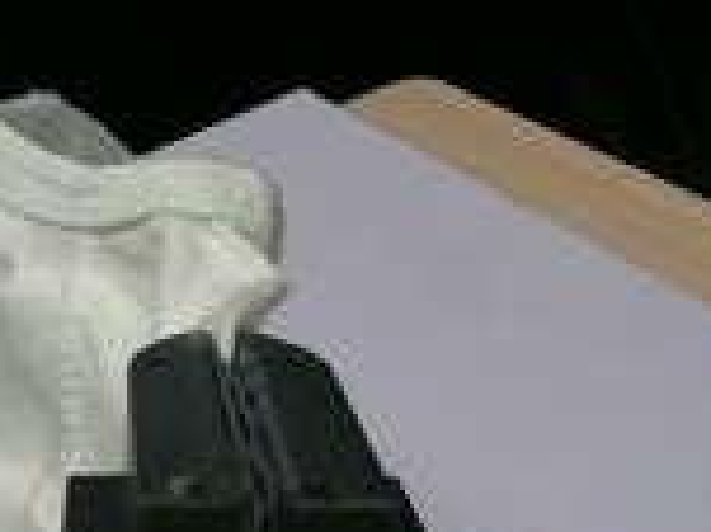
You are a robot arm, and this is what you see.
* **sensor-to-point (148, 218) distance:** 17 cm
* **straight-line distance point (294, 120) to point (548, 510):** 36 cm
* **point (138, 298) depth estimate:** 16 cm
